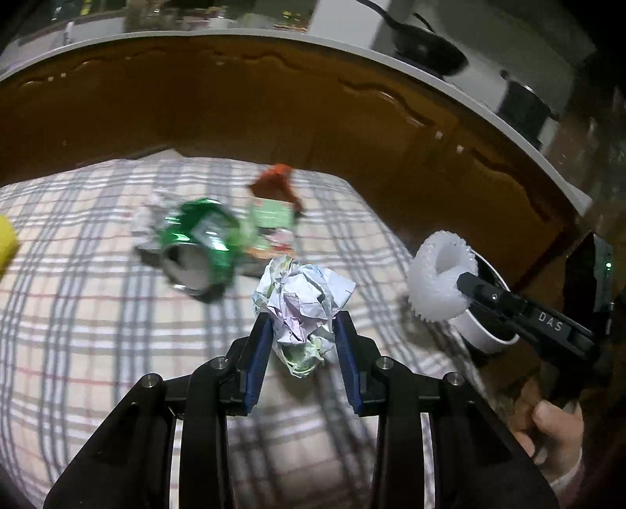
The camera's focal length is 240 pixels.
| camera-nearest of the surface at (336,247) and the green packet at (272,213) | The green packet at (272,213) |
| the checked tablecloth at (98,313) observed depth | 14.7 cm |
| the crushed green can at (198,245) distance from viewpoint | 17.4 cm |
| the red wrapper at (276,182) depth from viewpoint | 27.6 cm |
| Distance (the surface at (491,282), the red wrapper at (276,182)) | 40.1 cm |
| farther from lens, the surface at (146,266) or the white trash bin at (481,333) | The white trash bin at (481,333) |
